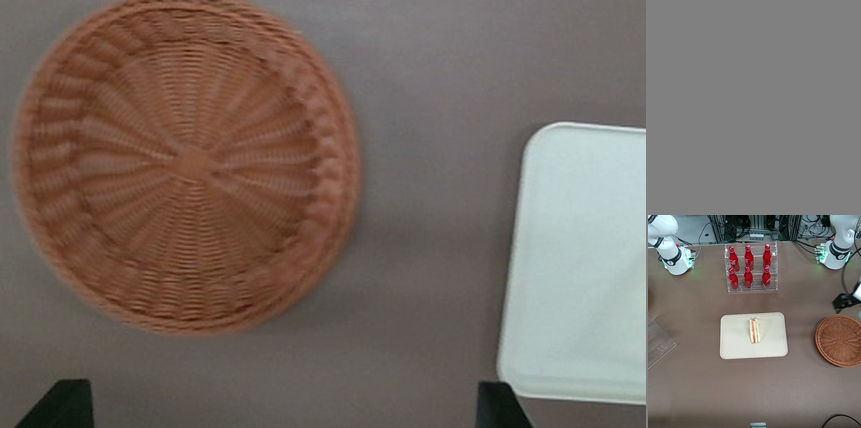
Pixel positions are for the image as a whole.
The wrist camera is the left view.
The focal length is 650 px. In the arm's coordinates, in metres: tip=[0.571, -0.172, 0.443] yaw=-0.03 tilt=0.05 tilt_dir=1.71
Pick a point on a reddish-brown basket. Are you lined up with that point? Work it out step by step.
Reddish-brown basket: at (185, 161)
Where the gripper would land: (326, 187)
Gap right in the image ≈ -0.126 m
Gap up in the image ≈ 0.023 m
Image right, in the arm's axes = (cos(yaw), sin(yaw)) = (cos(-0.03), sin(-0.03)) = (1.000, -0.030)
Image up, in the arm's axes = (-sin(yaw), cos(yaw)) = (0.030, 1.000)
Move = gap right × image right + gap up × image up = -0.126 × (1.000, -0.030) + 0.023 × (0.030, 1.000) = (-0.125, 0.027) m
Target = tip + move = (0.571, -0.172) + (-0.125, 0.027) = (0.446, -0.145) m
Distance to move = √((-0.125)² + 0.027²) = 0.128 m
Lined up (within 0.02 m)? 0.128 ≥ 0.02, so no
